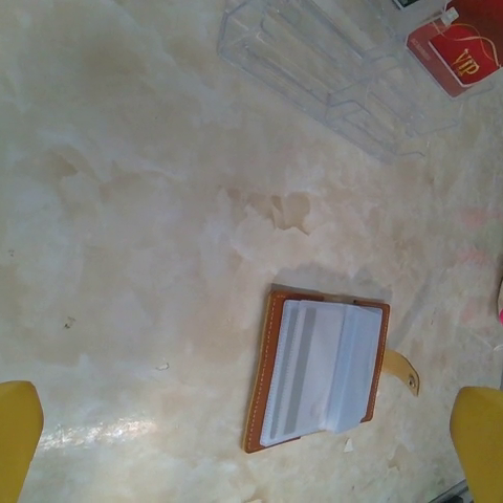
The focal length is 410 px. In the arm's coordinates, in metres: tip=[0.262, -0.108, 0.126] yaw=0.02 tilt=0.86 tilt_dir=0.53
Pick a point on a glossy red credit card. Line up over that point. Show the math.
Glossy red credit card: at (467, 40)
Going straight down, the gripper lands at: (55, 319)
Offset right in the picture ≈ 0.236 m
Offset up in the picture ≈ 0.161 m
Picture right, in the arm's axes = (cos(yaw), sin(yaw)) = (cos(0.02), sin(0.02)) = (1.000, 0.020)
Picture up, in the arm's axes = (-sin(yaw), cos(yaw)) = (-0.020, 1.000)
Move = offset right * picture right + offset up * picture up = 0.236 * (1.000, 0.020) + 0.161 * (-0.020, 1.000) = (0.233, 0.166) m
Target = tip + move = (0.262, -0.108) + (0.233, 0.166) = (0.495, 0.058) m
Distance to move = sqrt(0.233^2 + 0.166^2) = 0.286 m
Already lined up (within 0.02 m)? 0.286 >= 0.02, so no
